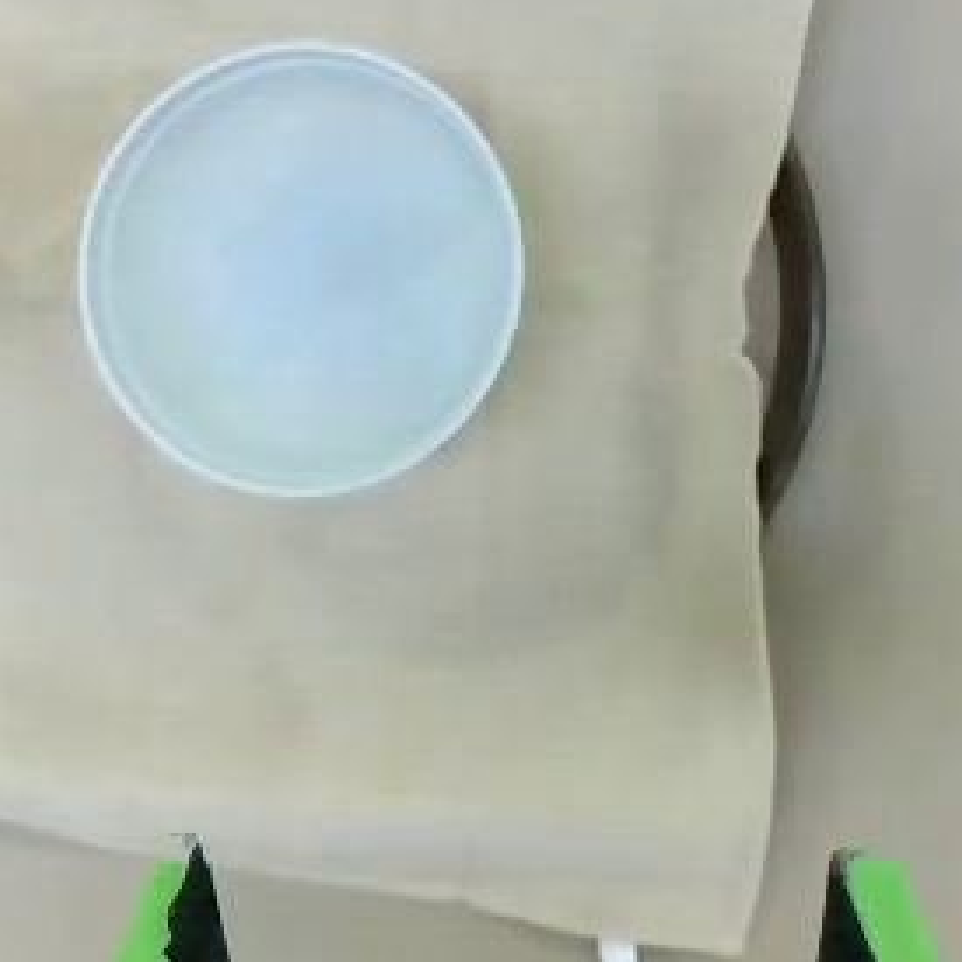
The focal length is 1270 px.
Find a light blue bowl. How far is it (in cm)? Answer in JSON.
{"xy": [299, 260], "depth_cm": 34.6}
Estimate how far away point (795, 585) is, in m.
0.371
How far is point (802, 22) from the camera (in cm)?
30.7
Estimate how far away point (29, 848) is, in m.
0.415
